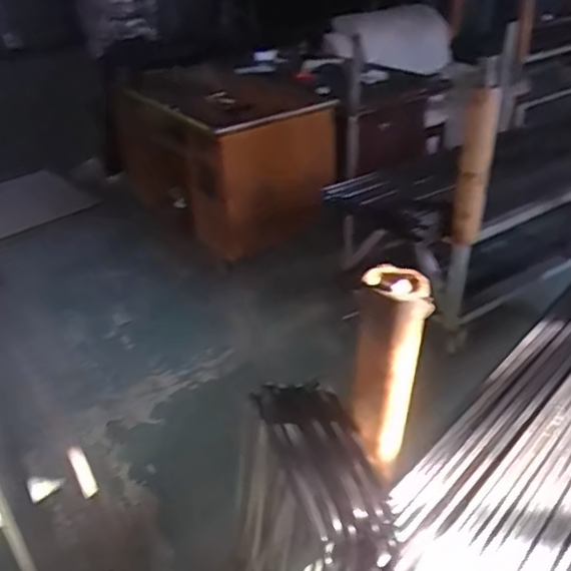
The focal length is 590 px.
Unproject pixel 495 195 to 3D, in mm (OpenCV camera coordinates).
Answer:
(831, -355, 2353)

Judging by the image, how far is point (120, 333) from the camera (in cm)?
242.3

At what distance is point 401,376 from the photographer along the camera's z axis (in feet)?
2.973

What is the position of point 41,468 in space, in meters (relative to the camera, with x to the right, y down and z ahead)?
(-0.743, 0.557, 1.811)

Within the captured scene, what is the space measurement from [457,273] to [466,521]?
4.341ft

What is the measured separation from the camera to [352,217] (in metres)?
2.393

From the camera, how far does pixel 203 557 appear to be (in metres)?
1.879

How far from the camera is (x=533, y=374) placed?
124.0 cm

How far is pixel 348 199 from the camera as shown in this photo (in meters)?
2.222

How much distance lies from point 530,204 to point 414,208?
72.7cm

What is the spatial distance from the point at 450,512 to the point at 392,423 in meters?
0.171

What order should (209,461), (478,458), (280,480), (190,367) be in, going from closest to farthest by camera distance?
(478,458) < (280,480) < (209,461) < (190,367)

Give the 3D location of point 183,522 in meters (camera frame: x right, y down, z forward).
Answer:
(-0.314, 0.732, 1.837)

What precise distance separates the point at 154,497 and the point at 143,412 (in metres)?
0.313

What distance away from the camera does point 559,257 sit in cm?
265.1

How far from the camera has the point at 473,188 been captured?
1.920 m

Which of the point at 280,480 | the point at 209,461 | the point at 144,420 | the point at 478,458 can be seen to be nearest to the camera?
the point at 478,458

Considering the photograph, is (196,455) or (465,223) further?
(465,223)

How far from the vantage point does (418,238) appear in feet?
6.731

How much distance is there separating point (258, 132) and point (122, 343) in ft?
3.666

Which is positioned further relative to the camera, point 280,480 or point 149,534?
point 149,534

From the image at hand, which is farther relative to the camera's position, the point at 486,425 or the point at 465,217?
the point at 465,217

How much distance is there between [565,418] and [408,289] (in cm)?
52.6
